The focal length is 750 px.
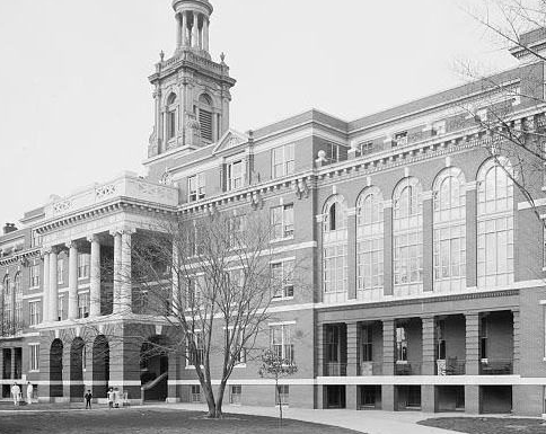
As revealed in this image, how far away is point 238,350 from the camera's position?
1334 inches

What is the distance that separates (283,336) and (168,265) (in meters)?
8.80

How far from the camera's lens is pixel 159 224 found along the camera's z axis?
5218 centimetres

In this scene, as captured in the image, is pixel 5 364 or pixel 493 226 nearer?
pixel 493 226

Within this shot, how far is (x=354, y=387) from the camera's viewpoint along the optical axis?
40989mm

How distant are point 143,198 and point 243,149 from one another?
847cm

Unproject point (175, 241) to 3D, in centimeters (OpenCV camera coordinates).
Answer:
(-471, 119, 3791)

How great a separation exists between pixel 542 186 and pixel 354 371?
632 inches

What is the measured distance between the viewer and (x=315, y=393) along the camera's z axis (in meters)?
42.6

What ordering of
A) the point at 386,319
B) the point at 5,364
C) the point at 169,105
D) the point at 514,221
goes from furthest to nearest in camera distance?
1. the point at 5,364
2. the point at 169,105
3. the point at 386,319
4. the point at 514,221

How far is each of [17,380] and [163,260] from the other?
35.0 meters

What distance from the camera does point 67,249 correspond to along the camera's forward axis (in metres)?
60.9

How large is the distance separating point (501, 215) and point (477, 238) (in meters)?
1.79

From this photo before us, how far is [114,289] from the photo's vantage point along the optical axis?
42794 millimetres

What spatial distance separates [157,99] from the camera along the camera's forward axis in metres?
62.4

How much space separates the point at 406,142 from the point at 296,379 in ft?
49.4

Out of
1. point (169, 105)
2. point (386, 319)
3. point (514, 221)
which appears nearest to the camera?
point (514, 221)

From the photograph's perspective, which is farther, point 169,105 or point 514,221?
point 169,105

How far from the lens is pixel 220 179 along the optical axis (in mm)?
51579

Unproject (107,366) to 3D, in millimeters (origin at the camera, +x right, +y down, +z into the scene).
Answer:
(-11872, 10907, 57408)

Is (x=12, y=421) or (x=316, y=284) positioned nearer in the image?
(x=12, y=421)

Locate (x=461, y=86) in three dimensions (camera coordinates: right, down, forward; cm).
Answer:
(1036, -721, 4004)

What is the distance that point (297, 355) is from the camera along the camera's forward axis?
43.9m
